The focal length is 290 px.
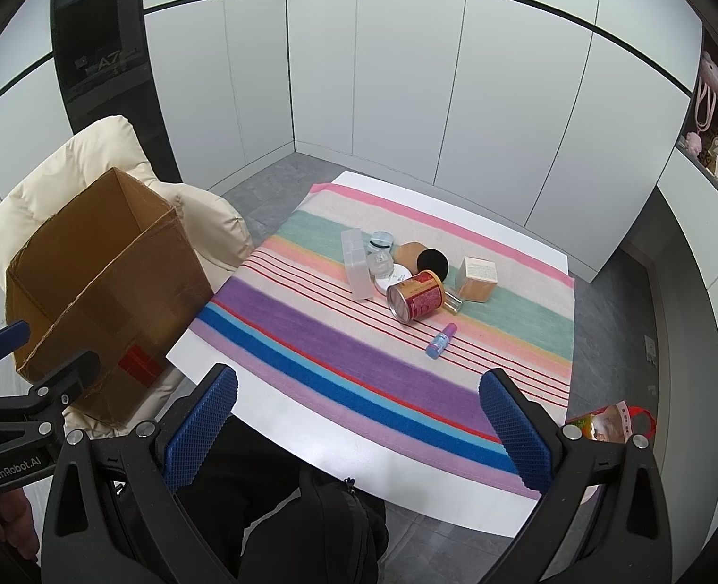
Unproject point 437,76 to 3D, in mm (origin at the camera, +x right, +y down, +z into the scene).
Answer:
(315, -852, 890)

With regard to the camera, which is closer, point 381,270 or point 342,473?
point 342,473

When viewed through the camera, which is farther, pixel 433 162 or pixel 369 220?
pixel 433 162

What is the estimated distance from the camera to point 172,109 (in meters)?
0.836

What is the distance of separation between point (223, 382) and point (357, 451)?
0.257 meters

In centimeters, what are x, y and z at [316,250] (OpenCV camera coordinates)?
(-7.0, -7.0, 48.0)

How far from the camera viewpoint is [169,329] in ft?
1.181

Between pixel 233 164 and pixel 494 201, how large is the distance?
129.5 cm

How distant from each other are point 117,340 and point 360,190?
0.529 meters

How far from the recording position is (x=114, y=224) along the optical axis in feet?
1.344

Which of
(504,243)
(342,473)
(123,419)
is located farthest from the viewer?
(504,243)

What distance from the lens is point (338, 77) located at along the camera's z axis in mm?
1116

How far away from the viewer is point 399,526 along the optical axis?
0.588 m

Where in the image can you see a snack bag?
(604, 424)

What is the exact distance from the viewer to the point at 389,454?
0.296 meters

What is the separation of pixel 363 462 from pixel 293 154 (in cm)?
172.1

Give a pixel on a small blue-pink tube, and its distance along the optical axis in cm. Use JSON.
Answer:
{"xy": [440, 341], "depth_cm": 36.7}

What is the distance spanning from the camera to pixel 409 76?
952mm

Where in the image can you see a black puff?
(432, 263)

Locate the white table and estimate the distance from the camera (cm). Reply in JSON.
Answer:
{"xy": [270, 412], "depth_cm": 32.0}

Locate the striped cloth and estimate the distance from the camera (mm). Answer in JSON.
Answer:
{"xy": [355, 346], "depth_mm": 380}

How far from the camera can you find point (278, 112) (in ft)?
4.412

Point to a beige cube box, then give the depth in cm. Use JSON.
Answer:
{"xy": [477, 280], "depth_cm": 39.4}
